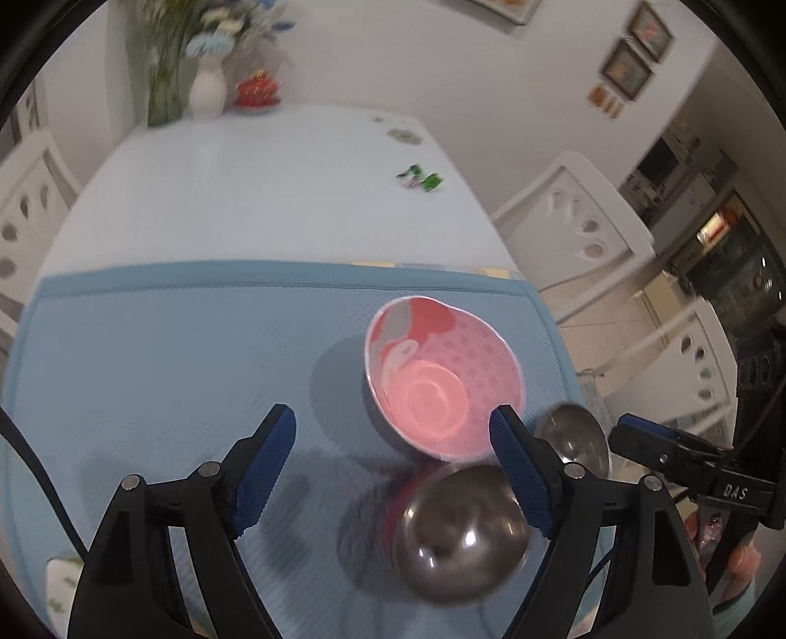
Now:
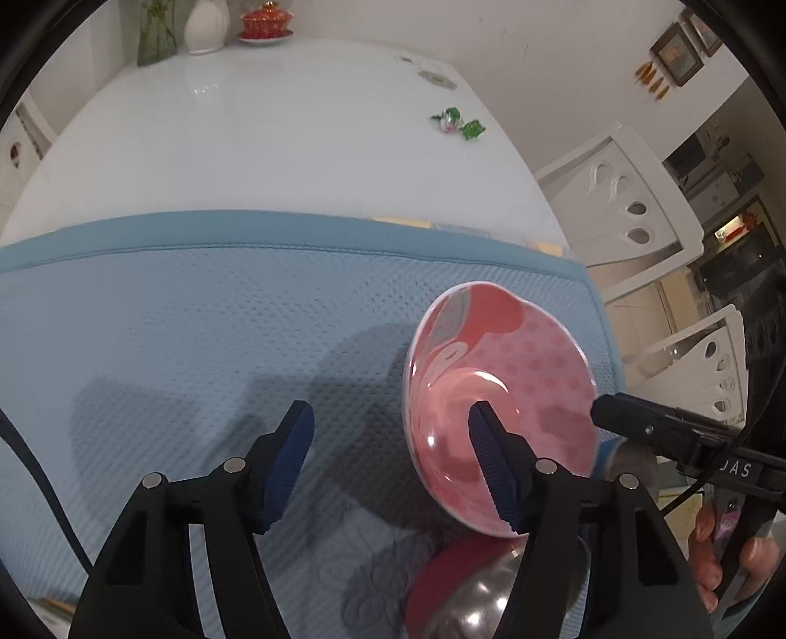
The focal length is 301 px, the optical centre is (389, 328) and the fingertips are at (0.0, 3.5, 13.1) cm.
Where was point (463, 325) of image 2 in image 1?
[410, 327]
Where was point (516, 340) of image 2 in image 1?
[454, 337]
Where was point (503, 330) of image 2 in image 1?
[442, 330]
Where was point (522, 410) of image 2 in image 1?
[469, 390]
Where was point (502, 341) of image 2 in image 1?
[444, 338]
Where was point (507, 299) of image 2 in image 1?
[439, 306]
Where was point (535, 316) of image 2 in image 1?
[463, 317]
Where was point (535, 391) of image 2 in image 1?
[476, 374]
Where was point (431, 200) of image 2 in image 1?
[396, 246]
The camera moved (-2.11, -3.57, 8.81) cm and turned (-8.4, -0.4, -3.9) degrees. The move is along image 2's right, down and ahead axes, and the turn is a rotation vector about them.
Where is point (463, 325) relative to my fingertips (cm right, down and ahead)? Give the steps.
In image 1: (410, 327)
Lens distortion: small
Corrected for the turn = (410, 327) rotated by (8.4, 0.4, 3.9) degrees = (414, 284)
Disparity in x = 414 - 463 = -49 px
Pixels from centre = 414 - 389 = 25 px
Depth = (focal length * move right - pixels from centre * move ahead) / disparity = (301 * (-2.11) - 25 * 8.81) / (-49) = (-635.11 - 220.25) / (-49) = -855.36 / (-49) = 17.5 cm
Right of the camera = (x - centre x) * depth / focal length = (463 - 389) * 17.5 / 301 = 4.3 cm
Down from the camera = (y - centre y) * depth / focal length = (325 - 328) * 17.5 / 301 = -0.2 cm
Offset = (right, down, depth) - fingertips = (4.3, -0.2, 17.5) - (0.0, 3.5, 13.1) = (4.3, -3.7, 4.4) cm
Is that point where the fingertips would close? no
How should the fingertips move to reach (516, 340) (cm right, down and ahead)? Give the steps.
In image 1: (454, 337)
Lens distortion: too large to triangulate
Estimated depth ≈ 18.9 cm
Right of the camera ≈ 8.4 cm
Down from the camera ≈ 0.8 cm
Offset = (right, down, depth) - fingertips = (8.4, 0.8, 18.9) - (0.0, 3.5, 13.1) = (8.4, -2.7, 5.8) cm
Is that point where the fingertips would close? no
